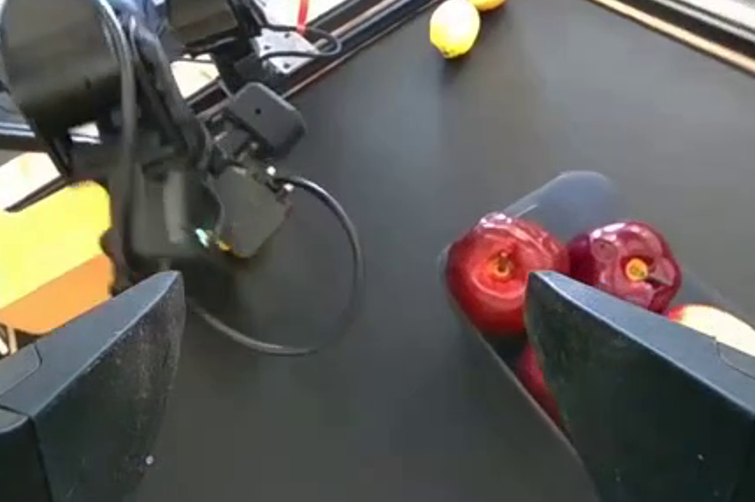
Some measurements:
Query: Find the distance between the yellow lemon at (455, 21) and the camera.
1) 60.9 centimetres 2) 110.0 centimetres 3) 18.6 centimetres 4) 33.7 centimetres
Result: 1) 60.9 centimetres
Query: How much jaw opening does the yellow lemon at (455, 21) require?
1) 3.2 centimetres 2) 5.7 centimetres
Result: 2) 5.7 centimetres
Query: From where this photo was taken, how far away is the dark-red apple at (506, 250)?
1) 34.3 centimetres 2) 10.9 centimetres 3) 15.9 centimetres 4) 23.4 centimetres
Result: 1) 34.3 centimetres
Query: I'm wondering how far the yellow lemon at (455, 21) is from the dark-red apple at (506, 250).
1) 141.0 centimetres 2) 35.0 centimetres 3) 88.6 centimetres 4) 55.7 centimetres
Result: 2) 35.0 centimetres
